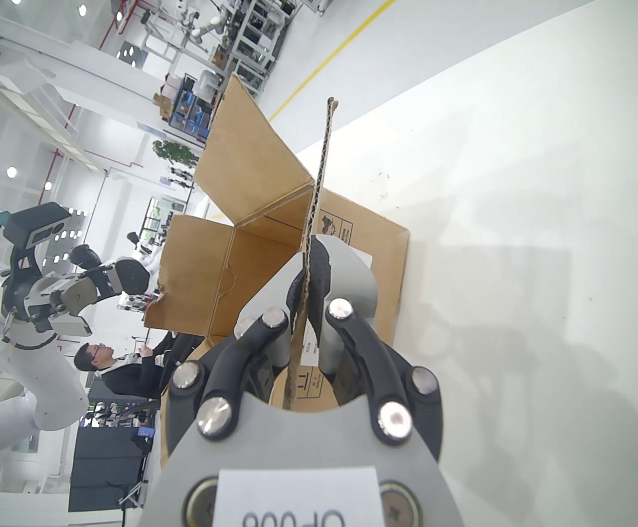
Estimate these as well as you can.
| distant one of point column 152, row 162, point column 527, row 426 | point column 152, row 162 |
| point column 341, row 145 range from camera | 521 mm |
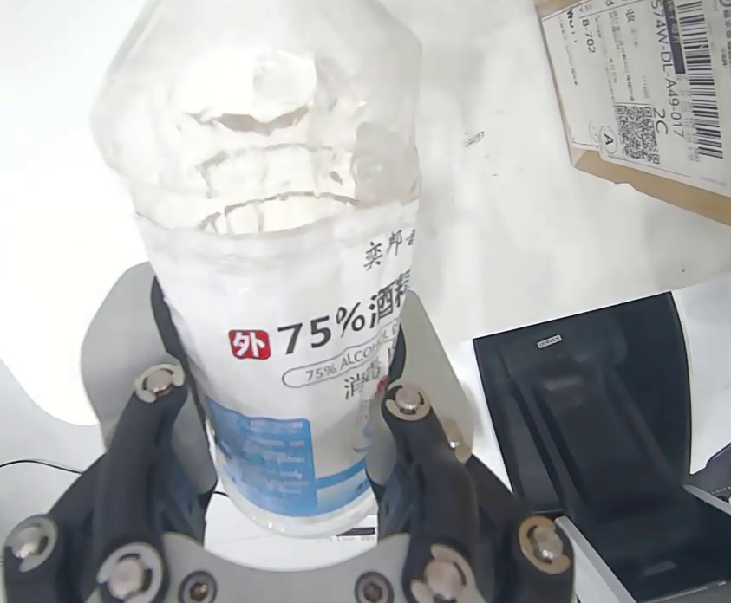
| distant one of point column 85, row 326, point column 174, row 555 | point column 85, row 326 |
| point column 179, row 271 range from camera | 70 mm |
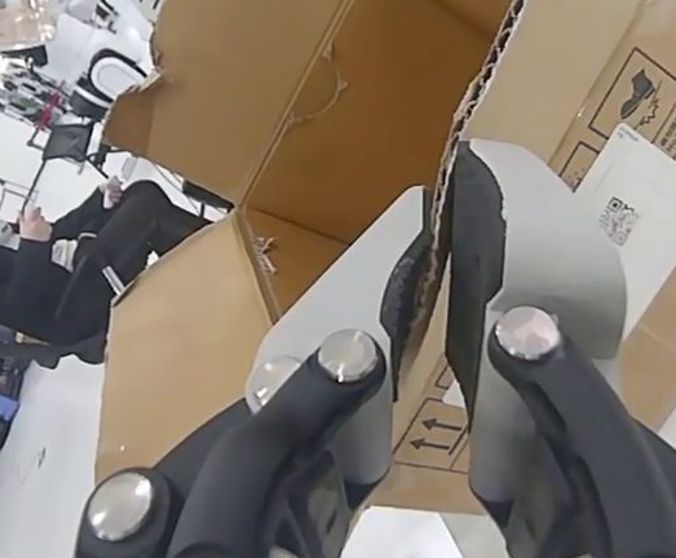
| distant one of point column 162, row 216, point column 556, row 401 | point column 162, row 216 |
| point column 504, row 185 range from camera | 97 mm |
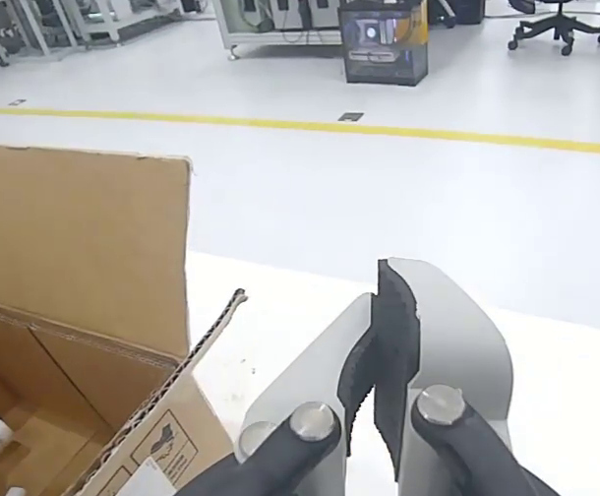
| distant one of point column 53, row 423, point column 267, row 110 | point column 267, row 110 |
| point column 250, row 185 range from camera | 2177 mm |
